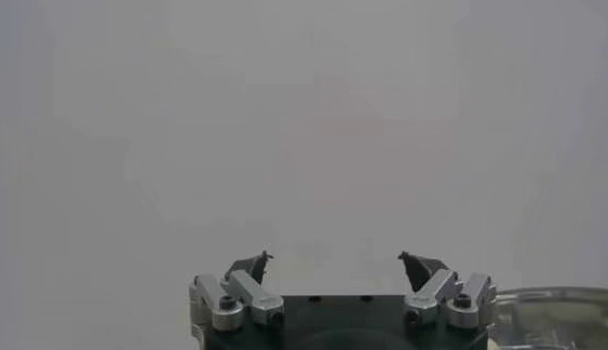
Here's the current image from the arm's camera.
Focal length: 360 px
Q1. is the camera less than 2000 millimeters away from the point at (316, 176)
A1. yes

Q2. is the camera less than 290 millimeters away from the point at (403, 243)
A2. no

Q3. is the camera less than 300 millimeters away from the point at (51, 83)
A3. no

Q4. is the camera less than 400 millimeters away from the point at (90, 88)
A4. no

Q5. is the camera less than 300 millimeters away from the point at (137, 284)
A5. no

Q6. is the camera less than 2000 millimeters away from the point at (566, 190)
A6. yes

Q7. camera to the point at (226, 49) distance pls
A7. ~574 millimeters

